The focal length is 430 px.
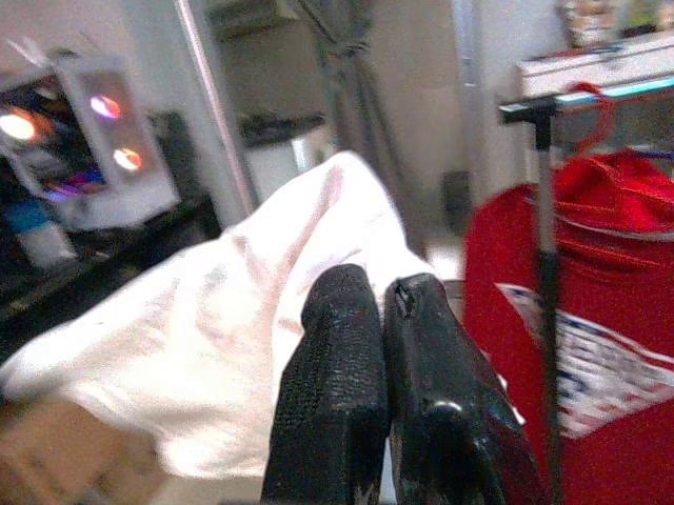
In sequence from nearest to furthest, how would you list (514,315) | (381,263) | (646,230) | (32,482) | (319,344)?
(319,344) < (381,263) < (646,230) < (514,315) < (32,482)

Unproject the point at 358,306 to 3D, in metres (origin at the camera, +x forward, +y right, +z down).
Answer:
(0.074, 0.003, 0.009)

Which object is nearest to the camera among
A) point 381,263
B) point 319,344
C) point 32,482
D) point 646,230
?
point 319,344

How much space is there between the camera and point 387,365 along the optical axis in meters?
0.068

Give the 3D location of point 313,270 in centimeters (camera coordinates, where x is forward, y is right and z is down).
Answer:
(10.7, -0.7, 0.5)

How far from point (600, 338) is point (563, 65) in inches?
25.90

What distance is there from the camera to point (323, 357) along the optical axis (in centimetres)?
6.3

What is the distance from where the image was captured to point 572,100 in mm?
427

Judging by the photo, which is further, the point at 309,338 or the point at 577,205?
the point at 577,205

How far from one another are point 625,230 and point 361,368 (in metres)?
0.475

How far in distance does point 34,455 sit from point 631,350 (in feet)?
3.653

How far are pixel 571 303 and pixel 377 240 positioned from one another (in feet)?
1.638

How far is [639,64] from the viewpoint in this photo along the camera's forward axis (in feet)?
2.821

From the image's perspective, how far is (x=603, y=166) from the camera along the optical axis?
49.5 centimetres

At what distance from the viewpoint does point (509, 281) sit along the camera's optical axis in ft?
1.920

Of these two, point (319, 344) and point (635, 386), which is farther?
point (635, 386)

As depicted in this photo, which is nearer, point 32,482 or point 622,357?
point 622,357

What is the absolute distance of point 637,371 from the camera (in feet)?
1.590

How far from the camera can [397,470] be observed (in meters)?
0.064

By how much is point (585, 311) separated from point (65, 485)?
1107mm

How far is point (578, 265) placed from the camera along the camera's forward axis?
0.491 m

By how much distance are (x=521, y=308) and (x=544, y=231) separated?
141 millimetres

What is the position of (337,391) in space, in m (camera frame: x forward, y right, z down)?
(0.058, 0.000, 0.019)
